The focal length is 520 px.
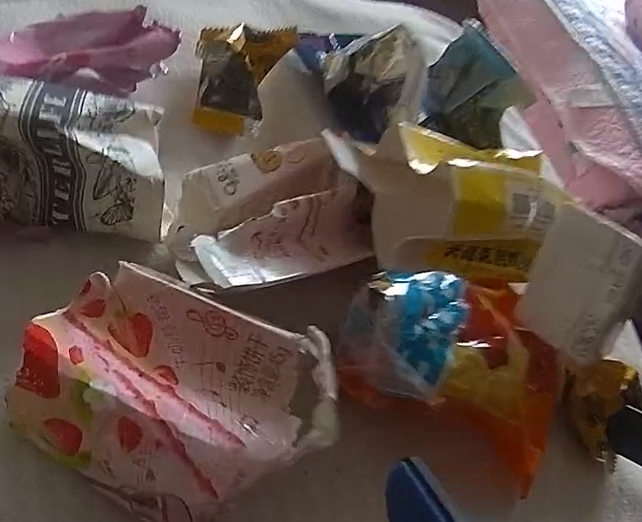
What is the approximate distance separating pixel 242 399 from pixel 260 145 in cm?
13.8

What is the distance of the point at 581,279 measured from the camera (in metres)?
0.179

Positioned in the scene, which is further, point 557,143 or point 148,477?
point 557,143

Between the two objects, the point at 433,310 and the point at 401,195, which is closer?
the point at 433,310

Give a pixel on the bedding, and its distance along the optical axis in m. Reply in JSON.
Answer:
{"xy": [565, 8], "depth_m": 0.645}

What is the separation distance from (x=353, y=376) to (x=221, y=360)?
50 mm

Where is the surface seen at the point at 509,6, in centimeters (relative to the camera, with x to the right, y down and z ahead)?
(32.9, -41.1, 73.0)

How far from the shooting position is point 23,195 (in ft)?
0.482

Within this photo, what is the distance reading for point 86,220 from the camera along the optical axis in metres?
0.165

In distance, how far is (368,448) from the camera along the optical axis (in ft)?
0.604

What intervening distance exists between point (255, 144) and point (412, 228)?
94 mm

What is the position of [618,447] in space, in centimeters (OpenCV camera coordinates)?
(12.6, 6.8, 17.4)

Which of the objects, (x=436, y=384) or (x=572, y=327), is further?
(x=572, y=327)

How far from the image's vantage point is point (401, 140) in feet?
0.620

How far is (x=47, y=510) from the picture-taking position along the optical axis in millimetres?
125

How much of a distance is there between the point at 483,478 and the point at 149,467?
0.147 m

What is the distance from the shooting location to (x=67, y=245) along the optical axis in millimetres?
173

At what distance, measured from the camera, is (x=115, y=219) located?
166 millimetres
